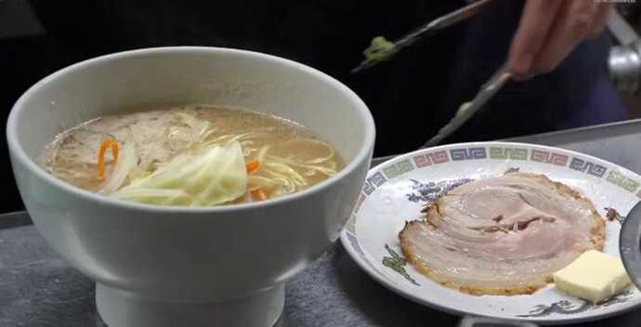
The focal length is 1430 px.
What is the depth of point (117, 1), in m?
1.229
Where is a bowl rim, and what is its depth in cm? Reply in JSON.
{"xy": [165, 208], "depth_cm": 69.3}
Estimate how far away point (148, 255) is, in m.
0.708
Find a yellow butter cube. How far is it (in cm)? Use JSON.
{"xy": [593, 277], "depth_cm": 84.8}
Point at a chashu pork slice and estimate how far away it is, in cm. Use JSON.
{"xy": [503, 234], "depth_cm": 91.5}
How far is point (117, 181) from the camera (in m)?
0.769
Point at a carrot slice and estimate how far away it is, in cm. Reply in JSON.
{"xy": [102, 155], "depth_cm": 78.8}
